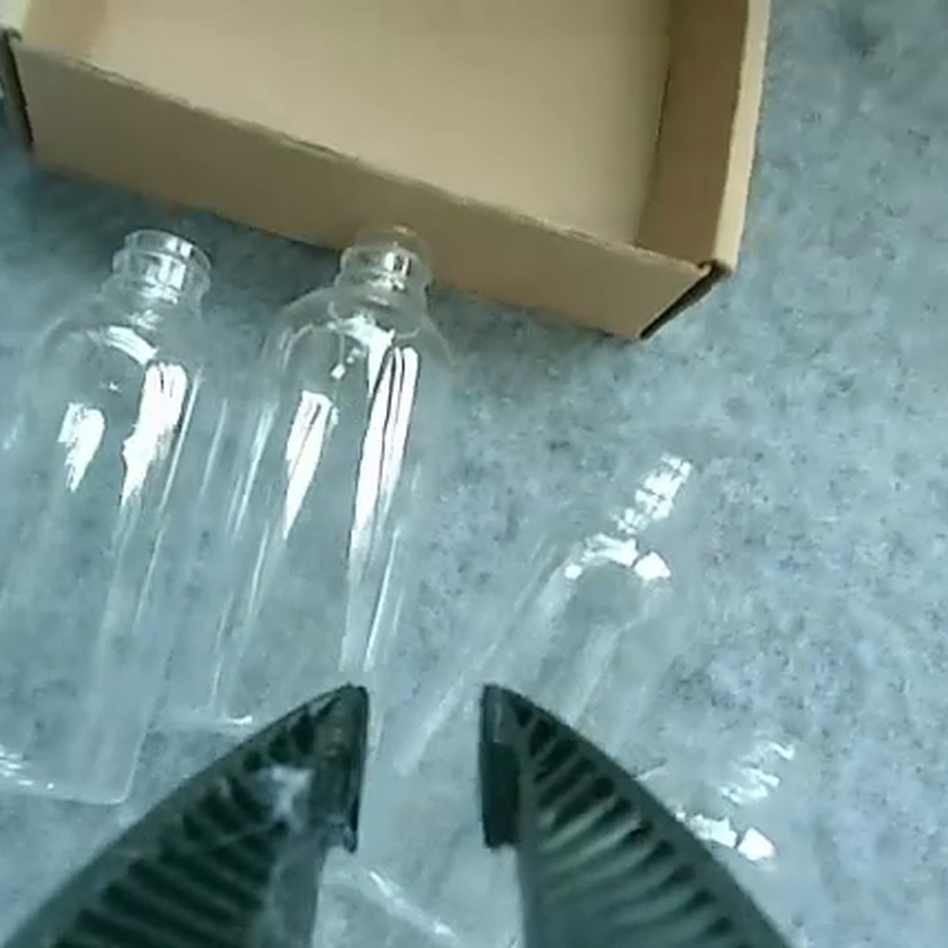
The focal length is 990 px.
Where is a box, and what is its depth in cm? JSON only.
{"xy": [385, 111], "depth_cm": 24.3}
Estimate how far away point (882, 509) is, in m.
0.26
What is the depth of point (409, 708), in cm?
21.6
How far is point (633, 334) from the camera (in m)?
0.25
